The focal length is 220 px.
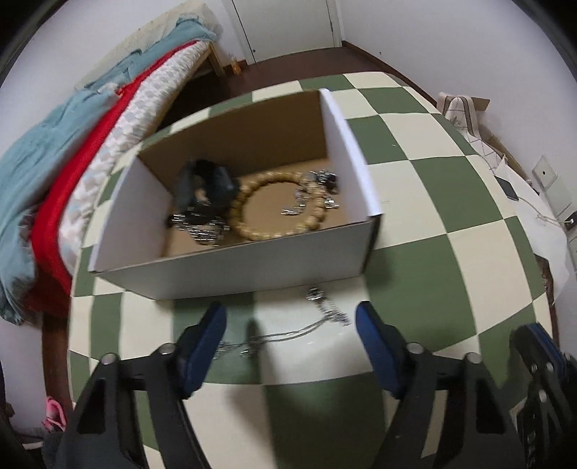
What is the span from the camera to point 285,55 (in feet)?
5.104

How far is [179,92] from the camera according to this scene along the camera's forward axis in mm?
761

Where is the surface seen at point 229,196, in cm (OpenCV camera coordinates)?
(-5.1, -4.1, 17.6)

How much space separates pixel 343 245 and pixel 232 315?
3.81 inches

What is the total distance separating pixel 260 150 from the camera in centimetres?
18.3

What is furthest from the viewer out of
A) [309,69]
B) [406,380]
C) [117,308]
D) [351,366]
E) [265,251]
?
[309,69]

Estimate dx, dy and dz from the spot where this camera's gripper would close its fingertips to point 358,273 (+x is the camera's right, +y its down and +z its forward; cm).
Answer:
(4.4, -1.6, 0.8)

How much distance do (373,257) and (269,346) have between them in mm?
94

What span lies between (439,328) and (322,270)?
92mm

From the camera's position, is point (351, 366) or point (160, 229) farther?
point (160, 229)

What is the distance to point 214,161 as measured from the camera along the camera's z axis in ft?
0.611

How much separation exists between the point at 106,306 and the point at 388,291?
0.921 feet

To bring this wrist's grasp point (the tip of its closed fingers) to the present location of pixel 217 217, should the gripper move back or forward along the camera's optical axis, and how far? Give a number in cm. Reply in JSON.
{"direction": "forward", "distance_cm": 4.6}

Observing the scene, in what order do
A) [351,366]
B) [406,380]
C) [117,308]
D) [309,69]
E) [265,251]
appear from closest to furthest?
[406,380]
[265,251]
[351,366]
[117,308]
[309,69]

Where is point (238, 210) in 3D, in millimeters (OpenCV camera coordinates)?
(-44, -29, 184)

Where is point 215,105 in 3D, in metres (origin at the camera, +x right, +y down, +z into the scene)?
(-0.127, -0.235, 0.305)

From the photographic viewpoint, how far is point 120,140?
1.314 ft

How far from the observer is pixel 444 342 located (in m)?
0.110

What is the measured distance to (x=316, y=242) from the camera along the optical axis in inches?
3.72

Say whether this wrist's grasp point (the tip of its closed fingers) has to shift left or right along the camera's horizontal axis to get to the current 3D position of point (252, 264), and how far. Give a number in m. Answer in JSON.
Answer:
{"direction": "left", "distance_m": 0.019}

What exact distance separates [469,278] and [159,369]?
0.189m

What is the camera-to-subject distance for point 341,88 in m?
0.256

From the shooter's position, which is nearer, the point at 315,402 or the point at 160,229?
the point at 315,402

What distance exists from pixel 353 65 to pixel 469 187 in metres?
1.692

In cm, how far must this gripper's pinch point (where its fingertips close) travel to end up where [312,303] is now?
2.0

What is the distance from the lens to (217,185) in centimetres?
18.3

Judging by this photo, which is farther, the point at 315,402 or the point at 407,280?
the point at 407,280
